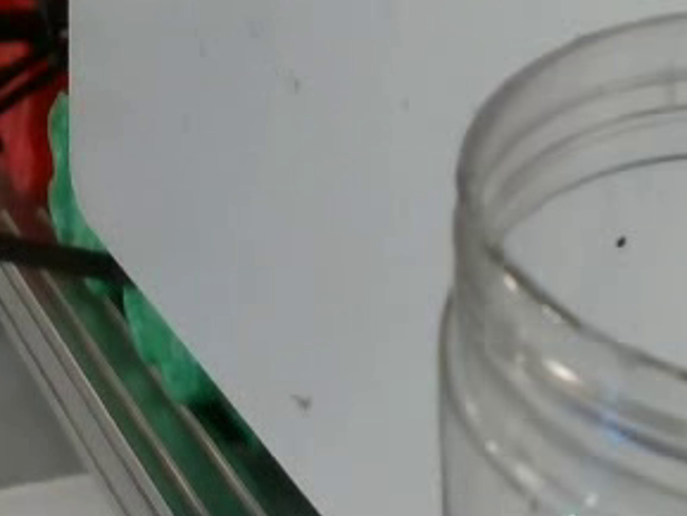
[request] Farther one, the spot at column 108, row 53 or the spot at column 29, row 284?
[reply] The spot at column 29, row 284.
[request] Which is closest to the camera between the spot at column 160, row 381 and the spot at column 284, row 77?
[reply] The spot at column 284, row 77.
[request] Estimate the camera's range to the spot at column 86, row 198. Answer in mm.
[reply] Approximately 783 mm.
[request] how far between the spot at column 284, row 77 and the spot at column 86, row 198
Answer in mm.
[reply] Approximately 261 mm.
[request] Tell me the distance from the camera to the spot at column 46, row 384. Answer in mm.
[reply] Approximately 949 mm.
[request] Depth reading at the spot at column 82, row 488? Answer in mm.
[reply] Approximately 879 mm.
